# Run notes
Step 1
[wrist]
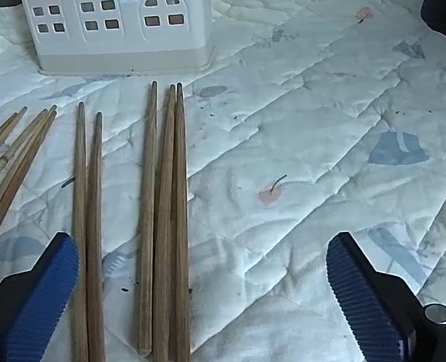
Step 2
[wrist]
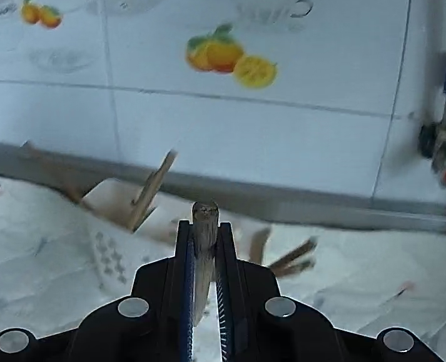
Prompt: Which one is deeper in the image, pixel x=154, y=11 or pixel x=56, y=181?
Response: pixel x=56, y=181

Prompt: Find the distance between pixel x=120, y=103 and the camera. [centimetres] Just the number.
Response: 45.6

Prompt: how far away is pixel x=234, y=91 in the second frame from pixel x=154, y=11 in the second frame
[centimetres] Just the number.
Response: 12.3

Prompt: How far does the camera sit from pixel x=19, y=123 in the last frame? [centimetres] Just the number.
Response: 51.4

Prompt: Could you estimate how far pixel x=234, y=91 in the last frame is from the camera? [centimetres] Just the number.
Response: 41.4

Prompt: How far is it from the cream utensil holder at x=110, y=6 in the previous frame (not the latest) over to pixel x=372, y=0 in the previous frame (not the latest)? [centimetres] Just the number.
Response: 31.9

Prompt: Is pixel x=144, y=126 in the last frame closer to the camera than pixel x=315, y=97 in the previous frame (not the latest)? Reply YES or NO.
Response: NO

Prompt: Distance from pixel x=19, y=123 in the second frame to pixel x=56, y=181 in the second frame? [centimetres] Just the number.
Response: 10.6

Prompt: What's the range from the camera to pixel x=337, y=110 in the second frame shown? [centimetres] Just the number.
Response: 39.9

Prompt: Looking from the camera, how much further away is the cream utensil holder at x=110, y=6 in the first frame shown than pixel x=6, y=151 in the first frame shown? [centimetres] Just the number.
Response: 4.3

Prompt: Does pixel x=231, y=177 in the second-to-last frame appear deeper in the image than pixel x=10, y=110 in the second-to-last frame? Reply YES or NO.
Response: NO

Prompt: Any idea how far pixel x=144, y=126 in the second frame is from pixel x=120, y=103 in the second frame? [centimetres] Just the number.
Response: 4.1

